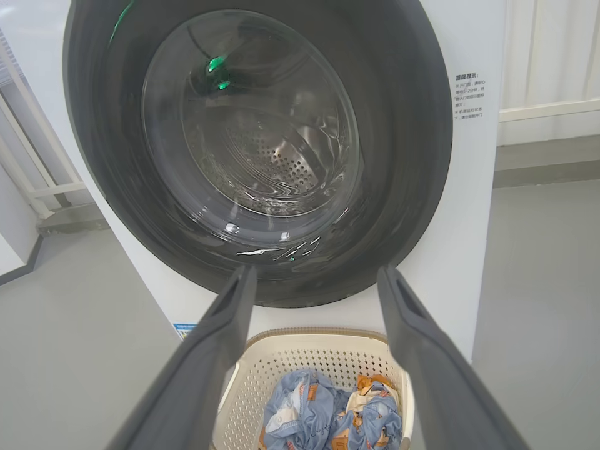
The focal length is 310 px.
Q: Of the spot at (x=510, y=203) and the spot at (x=271, y=59), is the latter farther from the camera?
[A] Yes [B] No
A: [B] No
Q: Between the spot at (x=181, y=320) and the spot at (x=289, y=272), which is at greater depth?
[A] the spot at (x=289, y=272) [B] the spot at (x=181, y=320)
A: [B] the spot at (x=181, y=320)
Q: Would the spot at (x=401, y=433) be farther from the viewpoint than the spot at (x=359, y=380)?
[A] No [B] Yes
A: [A] No
Q: What's the spatial distance between the spot at (x=181, y=320) and the spot at (x=271, y=59)?
[A] 0.258 m [B] 0.523 m
A: [B] 0.523 m
Q: What's the depth to the spot at (x=308, y=72)?
[A] 0.372 m [B] 0.219 m
A: [A] 0.372 m
Q: need distance the spot at (x=359, y=380) to the spot at (x=401, y=433)
[A] 0.199 m [B] 0.117 m [C] 0.340 m
A: [B] 0.117 m
Q: So how far is the spot at (x=289, y=272) from the spot at (x=308, y=72)?
[A] 0.270 m [B] 0.165 m
A: [A] 0.270 m
